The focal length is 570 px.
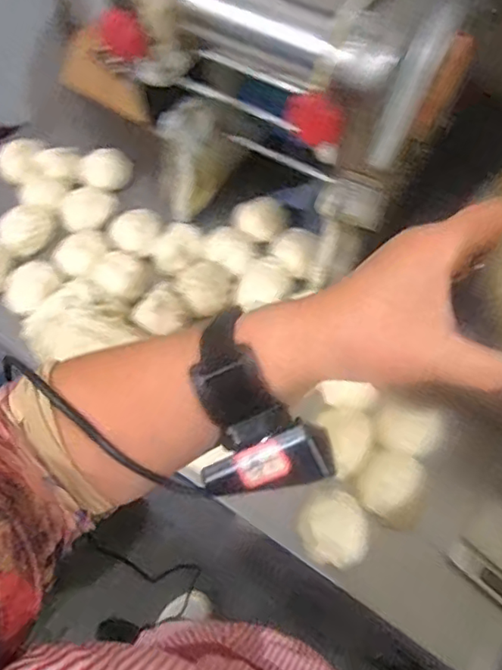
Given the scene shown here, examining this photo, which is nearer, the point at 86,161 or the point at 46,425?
the point at 46,425

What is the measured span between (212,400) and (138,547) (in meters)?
1.133

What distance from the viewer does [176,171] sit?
0.725 metres

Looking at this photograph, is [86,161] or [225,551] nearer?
[86,161]

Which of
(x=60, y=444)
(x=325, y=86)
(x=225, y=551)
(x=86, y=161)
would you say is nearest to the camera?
(x=60, y=444)

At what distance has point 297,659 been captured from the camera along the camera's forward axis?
1.579 feet

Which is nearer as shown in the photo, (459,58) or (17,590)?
(17,590)

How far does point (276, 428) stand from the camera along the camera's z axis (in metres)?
0.307

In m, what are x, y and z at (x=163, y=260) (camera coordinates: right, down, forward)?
(-0.118, -0.100, 0.757)

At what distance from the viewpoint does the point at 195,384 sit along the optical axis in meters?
0.298

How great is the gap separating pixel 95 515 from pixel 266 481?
0.360 feet

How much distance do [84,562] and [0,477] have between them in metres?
1.099

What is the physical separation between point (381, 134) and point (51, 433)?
0.369 metres

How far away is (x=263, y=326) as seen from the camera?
0.292m

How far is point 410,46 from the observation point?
1.519ft

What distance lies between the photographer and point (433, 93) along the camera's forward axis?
0.503 meters

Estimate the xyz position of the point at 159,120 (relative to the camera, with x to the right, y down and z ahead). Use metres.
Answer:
(-0.106, -0.248, 0.658)

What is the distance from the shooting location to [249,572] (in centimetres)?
133.3

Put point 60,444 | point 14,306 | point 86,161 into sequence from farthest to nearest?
point 86,161
point 14,306
point 60,444

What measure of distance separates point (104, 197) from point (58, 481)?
1.978 ft

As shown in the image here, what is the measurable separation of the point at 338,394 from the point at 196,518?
0.807m

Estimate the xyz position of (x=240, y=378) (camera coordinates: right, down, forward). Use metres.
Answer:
(-0.006, 0.023, 0.294)

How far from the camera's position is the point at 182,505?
1335 millimetres
